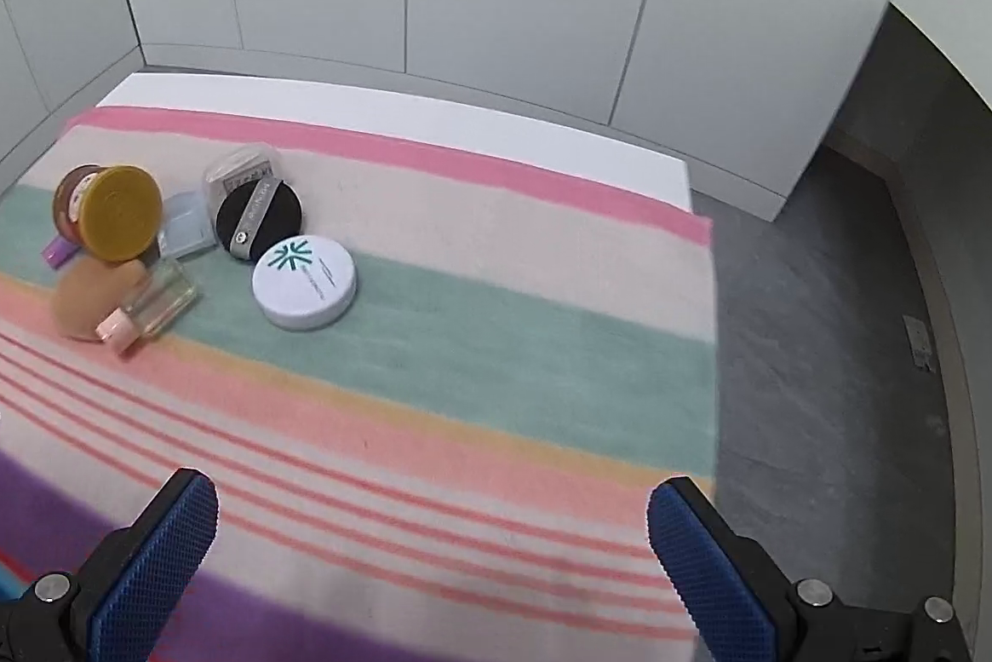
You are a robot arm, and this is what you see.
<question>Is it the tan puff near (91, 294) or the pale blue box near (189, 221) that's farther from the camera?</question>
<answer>The pale blue box</answer>
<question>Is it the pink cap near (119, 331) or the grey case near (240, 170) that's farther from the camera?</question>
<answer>The grey case</answer>
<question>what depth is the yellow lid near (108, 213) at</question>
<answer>About 25.4 cm</answer>
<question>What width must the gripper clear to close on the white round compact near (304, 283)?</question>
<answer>About 5.7 cm</answer>
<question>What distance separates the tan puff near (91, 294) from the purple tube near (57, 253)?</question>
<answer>About 6.8 cm</answer>
